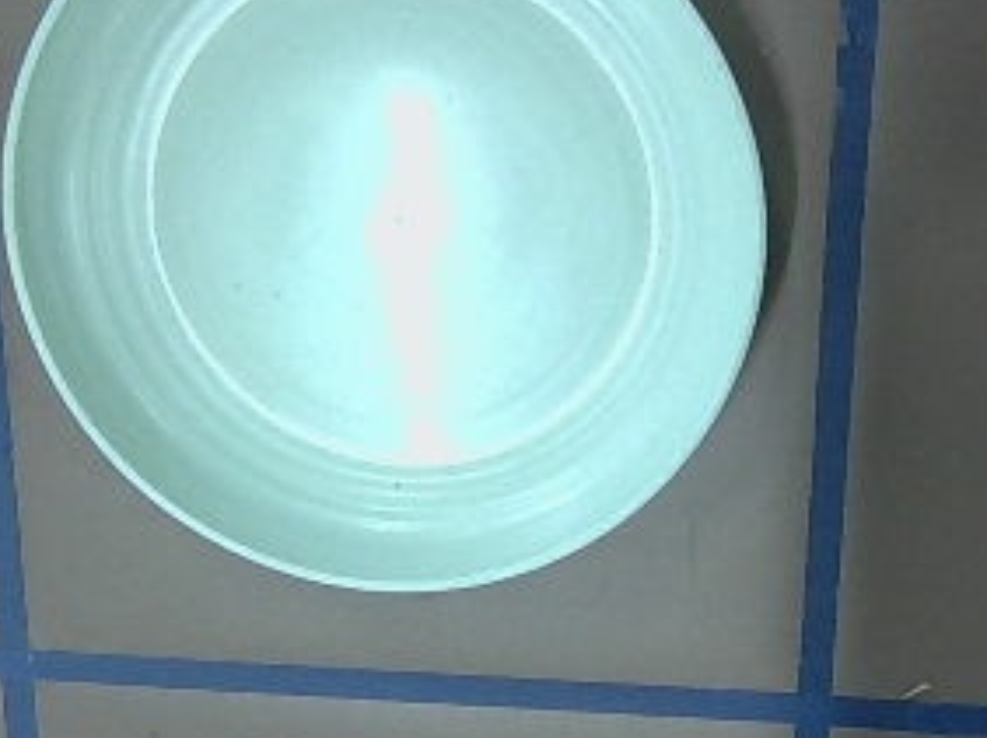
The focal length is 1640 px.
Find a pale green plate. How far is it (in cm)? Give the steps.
Location: (390, 229)
Endpoints: (5, 209), (761, 209)
Span in the image = 761 - 5 = 756 px
True span: about 19.6 cm
Distance = focal length * true span / span in the image = 1640 * 19.6 / 756 = 42.5 cm
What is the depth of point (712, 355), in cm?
42.9
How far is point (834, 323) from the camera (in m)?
0.443
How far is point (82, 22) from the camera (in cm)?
41.1
